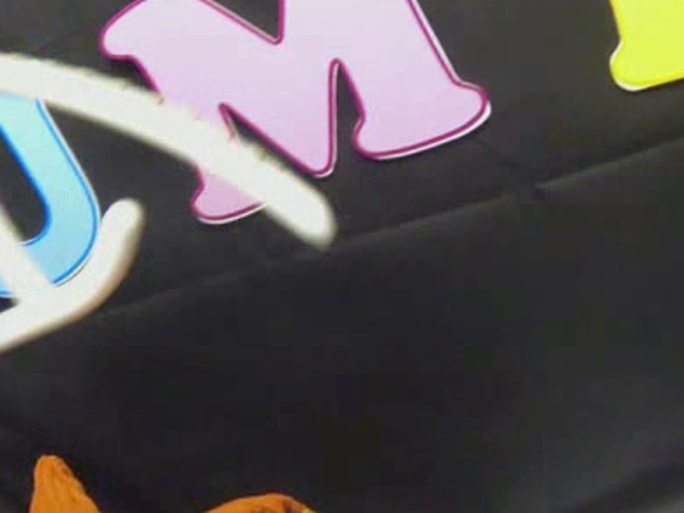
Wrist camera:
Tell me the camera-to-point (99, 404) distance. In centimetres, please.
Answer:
74.8 cm.
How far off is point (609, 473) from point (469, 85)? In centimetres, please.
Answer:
75.4 cm.
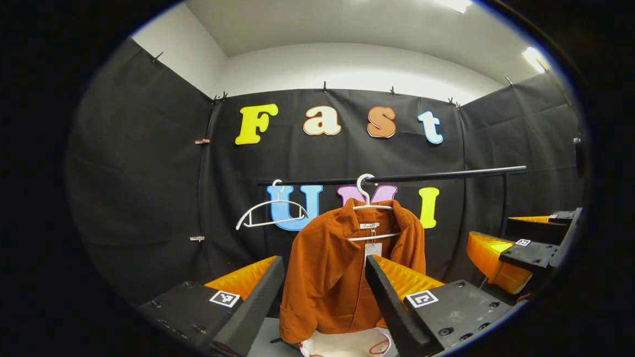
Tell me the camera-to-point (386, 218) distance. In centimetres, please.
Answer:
46.7 cm.
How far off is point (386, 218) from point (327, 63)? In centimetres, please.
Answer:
145.3 cm.
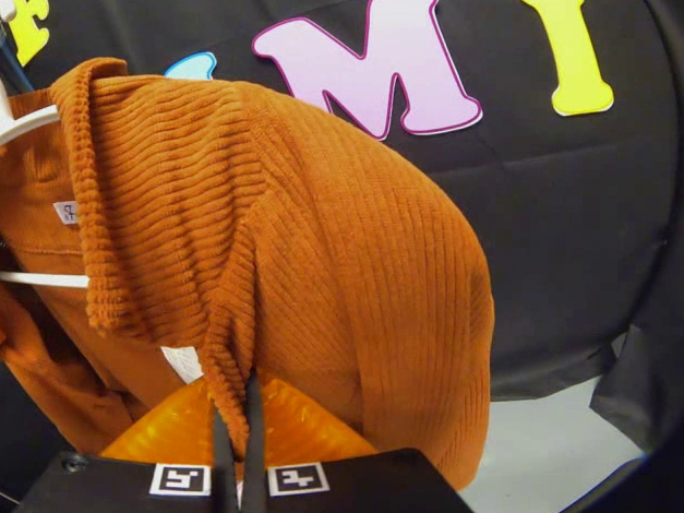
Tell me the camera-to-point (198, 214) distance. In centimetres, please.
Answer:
10.4 cm.
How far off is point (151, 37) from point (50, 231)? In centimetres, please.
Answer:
64.1 cm.
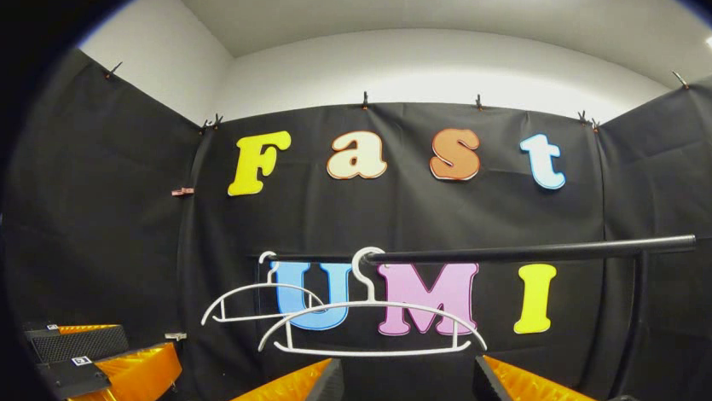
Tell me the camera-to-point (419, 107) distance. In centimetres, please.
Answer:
113.8 cm.
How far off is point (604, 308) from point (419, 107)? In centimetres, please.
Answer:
127.4 cm.
